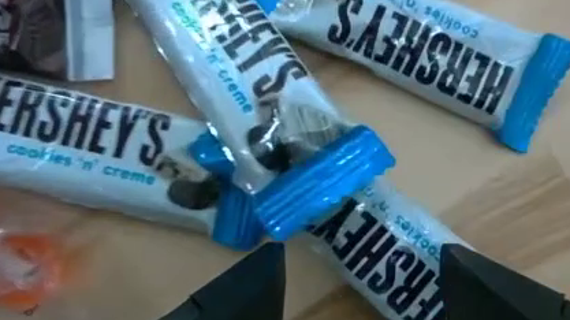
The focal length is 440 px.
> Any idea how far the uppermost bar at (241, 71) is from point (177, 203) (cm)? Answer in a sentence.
The uppermost bar at (241, 71) and point (177, 203) are 3.7 centimeters apart.
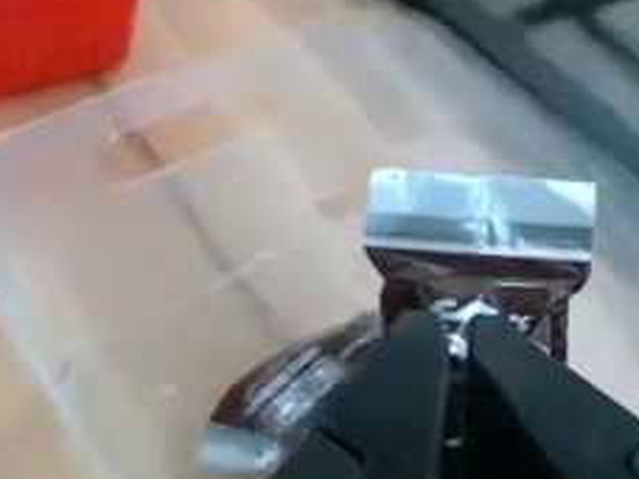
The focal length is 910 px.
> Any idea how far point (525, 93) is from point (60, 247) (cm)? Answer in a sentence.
Point (525, 93) and point (60, 247) are 18.5 centimeters apart.
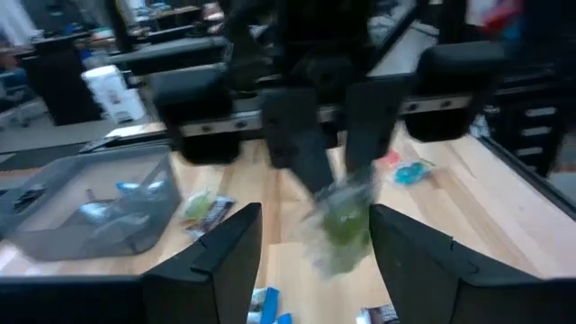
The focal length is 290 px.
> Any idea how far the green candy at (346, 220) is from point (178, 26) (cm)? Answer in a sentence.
The green candy at (346, 220) and point (178, 26) are 106.6 centimeters apart.
